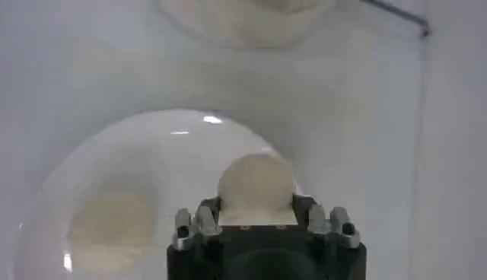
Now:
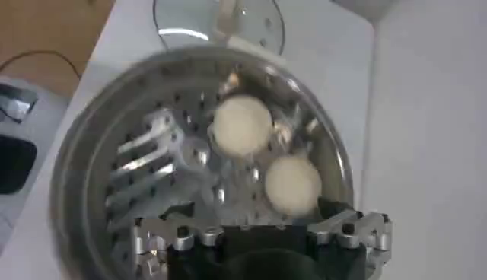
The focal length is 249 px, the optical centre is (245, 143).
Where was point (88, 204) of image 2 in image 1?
out of view
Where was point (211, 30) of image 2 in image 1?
out of view
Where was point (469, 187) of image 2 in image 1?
out of view
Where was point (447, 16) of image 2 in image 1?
out of view
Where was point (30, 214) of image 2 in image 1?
out of view
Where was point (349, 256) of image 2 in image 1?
on the gripper
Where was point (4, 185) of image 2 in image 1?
out of view
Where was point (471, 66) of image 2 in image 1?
out of view
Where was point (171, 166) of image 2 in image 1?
out of view
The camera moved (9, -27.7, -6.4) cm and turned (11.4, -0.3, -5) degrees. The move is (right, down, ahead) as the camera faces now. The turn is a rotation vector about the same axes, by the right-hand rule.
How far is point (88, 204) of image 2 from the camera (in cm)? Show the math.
Same point in image 1: out of view, so can't triangulate
Depth ≈ 25.5 cm
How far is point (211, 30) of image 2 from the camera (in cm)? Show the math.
Same point in image 1: out of view, so can't triangulate
Depth ≈ 52.6 cm
